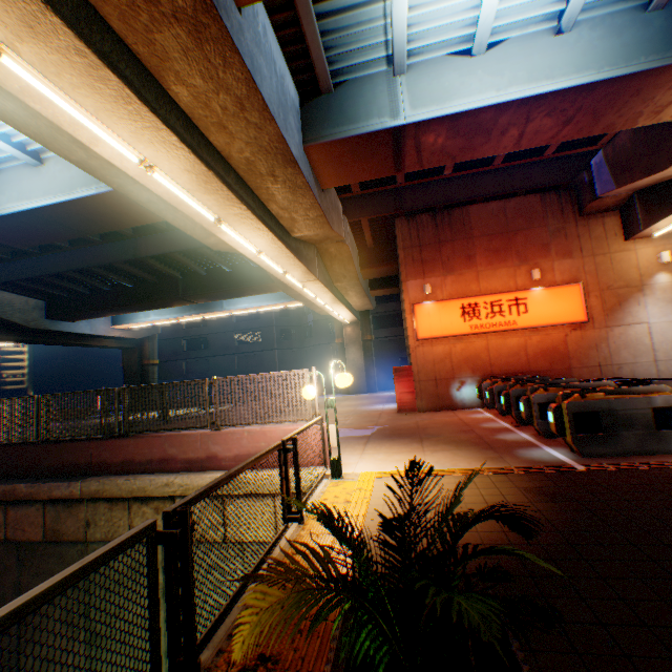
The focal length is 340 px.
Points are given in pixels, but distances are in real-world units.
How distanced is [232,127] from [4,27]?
10.4 feet

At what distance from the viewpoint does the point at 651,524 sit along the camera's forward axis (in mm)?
3830

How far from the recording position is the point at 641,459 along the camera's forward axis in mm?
6000

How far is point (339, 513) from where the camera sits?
2244mm

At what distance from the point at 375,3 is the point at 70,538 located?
534 inches

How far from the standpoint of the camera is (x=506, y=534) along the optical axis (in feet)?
12.8

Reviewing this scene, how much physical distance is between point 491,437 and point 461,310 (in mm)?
6972

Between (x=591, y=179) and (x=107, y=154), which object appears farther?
(x=591, y=179)

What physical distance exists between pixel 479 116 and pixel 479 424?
8419mm

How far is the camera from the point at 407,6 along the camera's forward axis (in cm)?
684

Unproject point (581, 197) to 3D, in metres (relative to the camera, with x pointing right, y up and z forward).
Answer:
(9.96, 5.61, 13.65)

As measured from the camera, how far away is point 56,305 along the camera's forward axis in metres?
23.3

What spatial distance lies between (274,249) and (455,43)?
694cm

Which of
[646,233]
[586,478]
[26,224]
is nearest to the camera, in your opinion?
[586,478]

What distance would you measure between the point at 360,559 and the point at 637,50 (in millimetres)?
10797

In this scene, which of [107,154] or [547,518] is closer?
[547,518]

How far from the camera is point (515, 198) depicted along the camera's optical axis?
14.6 m

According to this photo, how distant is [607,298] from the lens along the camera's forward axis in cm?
1355

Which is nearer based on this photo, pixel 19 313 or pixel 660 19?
pixel 660 19

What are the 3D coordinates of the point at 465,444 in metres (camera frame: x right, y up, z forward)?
(3.16, -2.65, 8.20)

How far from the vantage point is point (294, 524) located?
490 cm

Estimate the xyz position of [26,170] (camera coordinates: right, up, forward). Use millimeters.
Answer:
(-9261, 4953, 10062)

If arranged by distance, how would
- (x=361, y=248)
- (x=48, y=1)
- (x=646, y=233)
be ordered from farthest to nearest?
(x=361, y=248) > (x=646, y=233) > (x=48, y=1)
